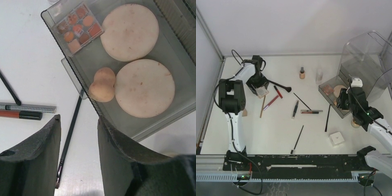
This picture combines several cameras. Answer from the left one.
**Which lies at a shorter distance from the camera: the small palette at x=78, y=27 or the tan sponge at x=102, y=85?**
the tan sponge

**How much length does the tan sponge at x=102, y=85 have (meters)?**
0.052m

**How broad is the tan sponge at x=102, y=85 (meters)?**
0.035m

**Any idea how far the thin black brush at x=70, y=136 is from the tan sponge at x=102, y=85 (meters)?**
0.107m

